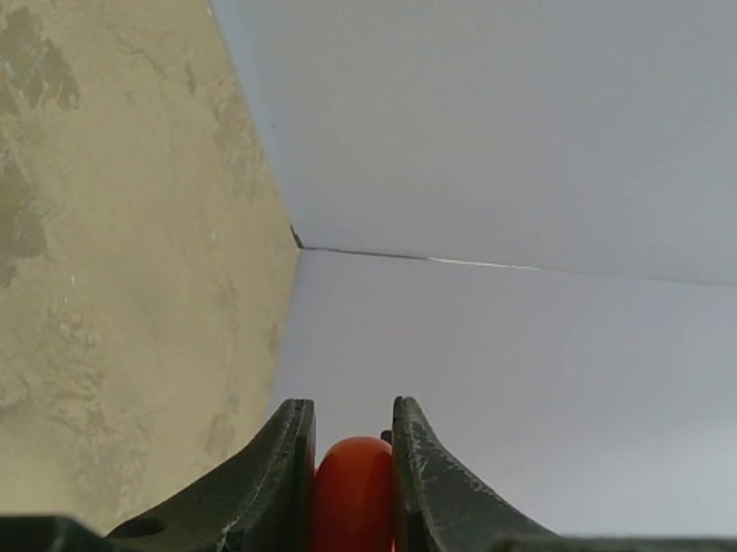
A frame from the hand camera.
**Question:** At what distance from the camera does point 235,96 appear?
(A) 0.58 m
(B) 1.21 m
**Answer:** (A)

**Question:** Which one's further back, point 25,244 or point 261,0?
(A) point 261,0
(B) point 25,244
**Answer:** (A)

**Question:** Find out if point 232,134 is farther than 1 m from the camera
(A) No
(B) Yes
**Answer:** (A)

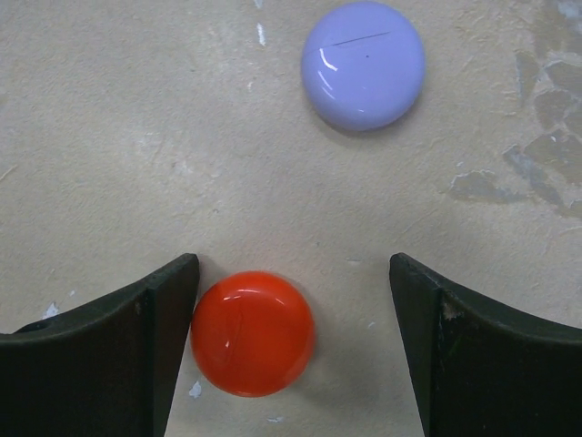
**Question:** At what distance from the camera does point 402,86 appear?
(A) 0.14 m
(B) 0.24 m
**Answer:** (A)

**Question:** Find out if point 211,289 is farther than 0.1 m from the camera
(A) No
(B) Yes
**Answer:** (B)

